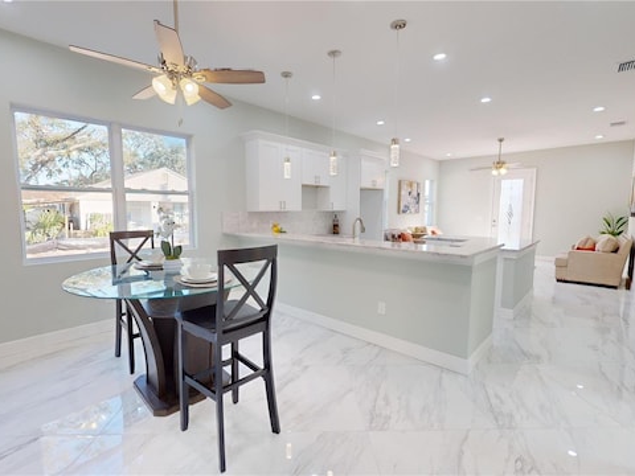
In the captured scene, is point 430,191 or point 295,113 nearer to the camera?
point 295,113

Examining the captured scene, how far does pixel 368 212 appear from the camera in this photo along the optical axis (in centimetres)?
680

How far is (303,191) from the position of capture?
18.3 ft

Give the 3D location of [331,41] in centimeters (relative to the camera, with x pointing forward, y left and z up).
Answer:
(286, -11, 168)

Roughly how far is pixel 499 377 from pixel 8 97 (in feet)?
15.0

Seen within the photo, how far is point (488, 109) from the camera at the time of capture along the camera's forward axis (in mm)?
4778

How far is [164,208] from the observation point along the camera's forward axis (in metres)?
3.78

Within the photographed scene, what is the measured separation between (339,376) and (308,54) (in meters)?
2.83

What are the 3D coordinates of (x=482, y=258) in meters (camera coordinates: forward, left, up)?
(2.71, -1.30, -0.16)

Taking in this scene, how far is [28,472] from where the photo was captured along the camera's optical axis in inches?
61.8

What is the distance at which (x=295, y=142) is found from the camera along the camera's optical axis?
15.8ft

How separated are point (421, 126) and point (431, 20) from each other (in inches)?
131

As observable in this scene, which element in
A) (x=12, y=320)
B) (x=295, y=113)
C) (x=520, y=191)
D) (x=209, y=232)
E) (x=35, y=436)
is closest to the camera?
(x=35, y=436)

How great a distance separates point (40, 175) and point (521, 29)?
430 centimetres

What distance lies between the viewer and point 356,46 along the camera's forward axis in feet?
9.71

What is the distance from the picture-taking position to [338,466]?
1692 millimetres

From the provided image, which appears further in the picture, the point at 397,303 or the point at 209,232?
the point at 209,232

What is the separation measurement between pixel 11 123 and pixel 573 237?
32.2 feet

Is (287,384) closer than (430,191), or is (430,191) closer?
(287,384)

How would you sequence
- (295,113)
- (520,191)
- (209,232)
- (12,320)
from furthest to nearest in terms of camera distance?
(520,191) > (295,113) > (209,232) > (12,320)

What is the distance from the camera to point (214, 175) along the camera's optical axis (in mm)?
4178

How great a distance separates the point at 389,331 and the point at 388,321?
0.08 meters

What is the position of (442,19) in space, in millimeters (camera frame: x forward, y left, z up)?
(2545, -930, 1641)
